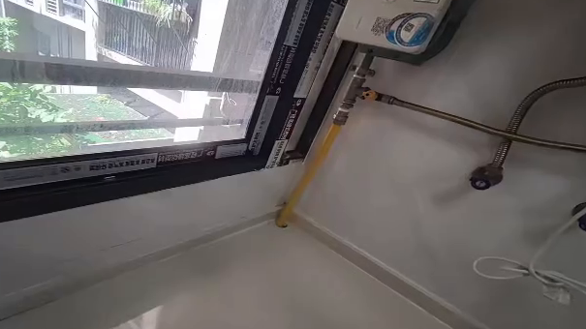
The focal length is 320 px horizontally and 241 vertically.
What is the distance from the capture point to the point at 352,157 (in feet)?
2.49

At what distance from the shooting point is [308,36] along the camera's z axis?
1.937 ft

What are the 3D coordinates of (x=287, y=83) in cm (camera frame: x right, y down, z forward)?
(-1.2, -21.8, 64.5)

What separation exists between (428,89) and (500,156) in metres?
0.21

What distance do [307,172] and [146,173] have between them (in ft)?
1.34

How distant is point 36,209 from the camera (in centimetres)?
43.3

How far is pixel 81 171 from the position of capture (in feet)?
1.57

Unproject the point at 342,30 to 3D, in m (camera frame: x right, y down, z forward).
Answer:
(0.079, -0.282, 0.506)

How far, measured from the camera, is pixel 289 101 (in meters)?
0.66

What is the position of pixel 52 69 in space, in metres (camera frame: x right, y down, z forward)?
(-0.291, -0.150, 0.377)

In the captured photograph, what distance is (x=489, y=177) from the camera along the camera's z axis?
566 mm

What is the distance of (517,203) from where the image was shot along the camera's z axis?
0.58m

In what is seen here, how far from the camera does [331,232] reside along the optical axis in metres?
0.81

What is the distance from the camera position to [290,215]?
0.89 meters
